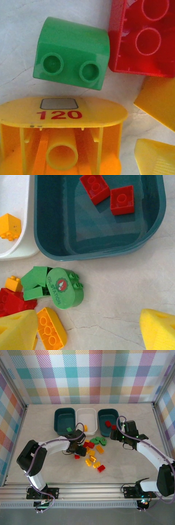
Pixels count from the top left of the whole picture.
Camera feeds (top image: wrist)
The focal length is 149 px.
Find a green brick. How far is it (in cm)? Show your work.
Pixel: (71, 53)
Opposite edges: (37, 46), (108, 60)
Size in pixels = √((108 − 37)² + (60 − 46)²) = 72 px
Real size ≈ 3.1 cm
Distance from the camera = focal length × real size ÷ size in pixels = 149 × 3.1 ÷ 72 = 6.4 cm
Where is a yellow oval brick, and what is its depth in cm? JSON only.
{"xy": [60, 113], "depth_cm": 6.6}
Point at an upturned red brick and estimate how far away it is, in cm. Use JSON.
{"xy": [148, 38], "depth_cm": 7.1}
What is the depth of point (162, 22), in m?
0.071
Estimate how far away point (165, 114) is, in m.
0.069
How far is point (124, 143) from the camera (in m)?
0.108
